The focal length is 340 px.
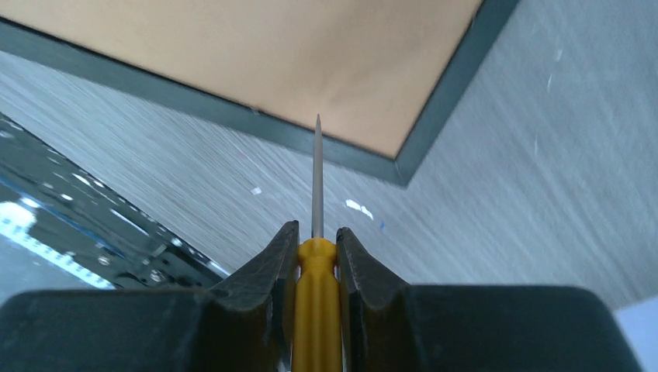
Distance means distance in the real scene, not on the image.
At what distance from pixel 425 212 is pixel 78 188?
307mm

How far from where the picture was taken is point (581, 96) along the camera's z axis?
0.23 meters

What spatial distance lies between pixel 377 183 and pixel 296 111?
0.09m

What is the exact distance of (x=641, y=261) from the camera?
31.5cm

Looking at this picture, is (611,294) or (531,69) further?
(611,294)

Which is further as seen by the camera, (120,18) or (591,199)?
(591,199)

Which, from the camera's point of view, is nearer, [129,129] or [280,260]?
[280,260]

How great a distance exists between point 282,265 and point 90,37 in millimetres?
227

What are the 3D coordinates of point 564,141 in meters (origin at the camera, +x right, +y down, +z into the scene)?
(0.182, -0.037, 0.253)

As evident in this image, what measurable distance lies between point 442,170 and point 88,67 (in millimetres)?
274

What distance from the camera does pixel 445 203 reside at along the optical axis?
0.29 metres

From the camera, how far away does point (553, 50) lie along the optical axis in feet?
0.71

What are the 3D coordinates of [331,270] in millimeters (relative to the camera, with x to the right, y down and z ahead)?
(2, 25, 107)

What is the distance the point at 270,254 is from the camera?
4.10 inches

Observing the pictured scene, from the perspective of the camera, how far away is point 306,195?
28.9 centimetres

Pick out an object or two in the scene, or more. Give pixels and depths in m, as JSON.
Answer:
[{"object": "board", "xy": [256, 53], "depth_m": 0.221}, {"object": "yellow-handled screwdriver", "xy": [316, 310], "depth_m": 0.093}]

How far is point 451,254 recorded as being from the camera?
1.049ft

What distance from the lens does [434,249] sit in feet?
1.04
